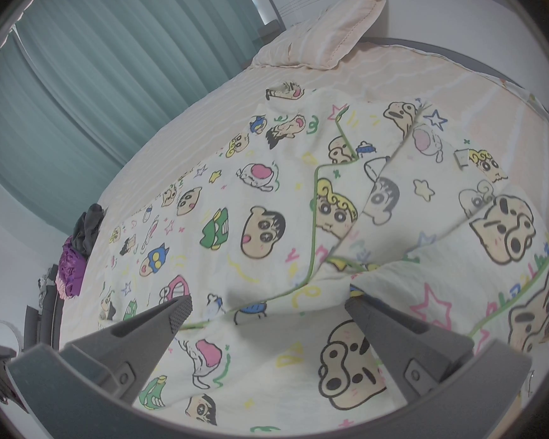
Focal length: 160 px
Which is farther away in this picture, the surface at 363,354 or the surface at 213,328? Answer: The surface at 213,328 is the more distant one.
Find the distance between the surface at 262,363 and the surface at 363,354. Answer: I'd say 62 millimeters.
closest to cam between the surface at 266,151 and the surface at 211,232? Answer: The surface at 211,232, it seems.
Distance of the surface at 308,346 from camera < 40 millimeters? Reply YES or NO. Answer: NO
